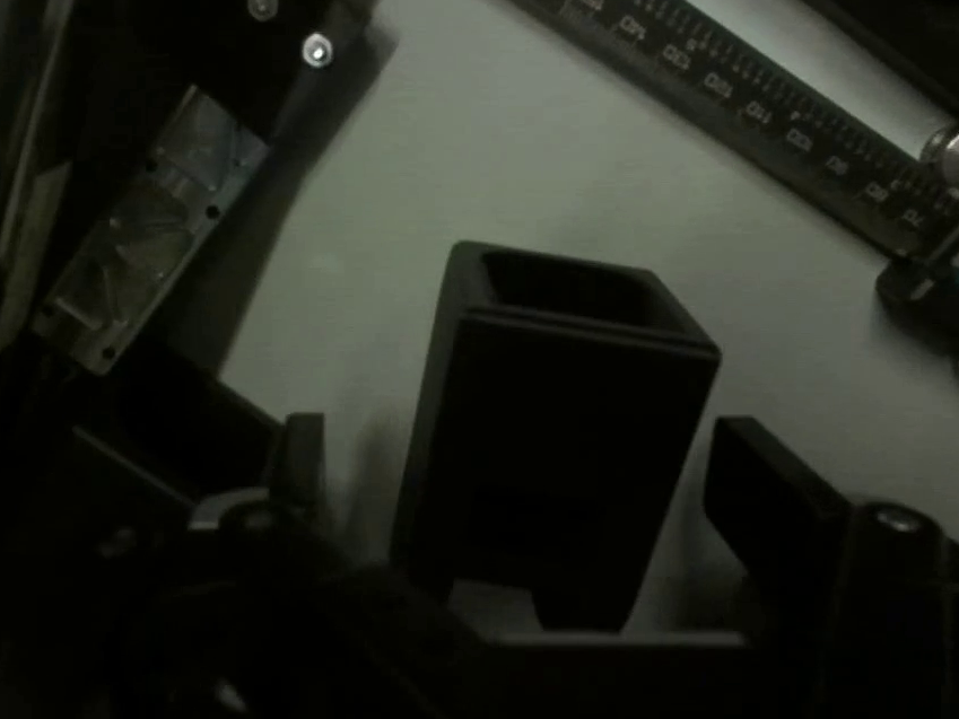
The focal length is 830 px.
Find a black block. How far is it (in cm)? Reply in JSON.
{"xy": [570, 353], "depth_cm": 14.5}
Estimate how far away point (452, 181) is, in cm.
17.9
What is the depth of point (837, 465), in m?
0.201
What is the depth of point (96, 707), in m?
0.085
